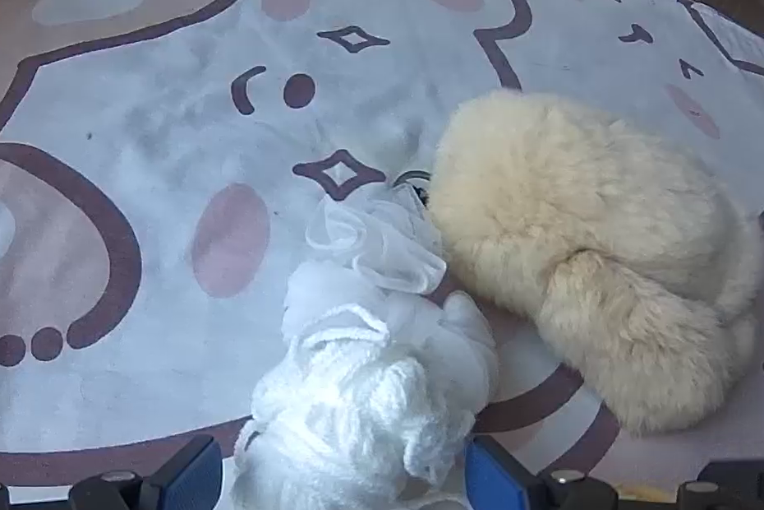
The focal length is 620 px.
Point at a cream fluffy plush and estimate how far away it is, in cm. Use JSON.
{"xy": [568, 215], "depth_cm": 18.0}
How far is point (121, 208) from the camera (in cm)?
22.8
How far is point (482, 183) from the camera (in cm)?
19.1
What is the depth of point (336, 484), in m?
0.145
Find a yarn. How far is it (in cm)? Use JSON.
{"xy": [371, 401], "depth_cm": 14.6}
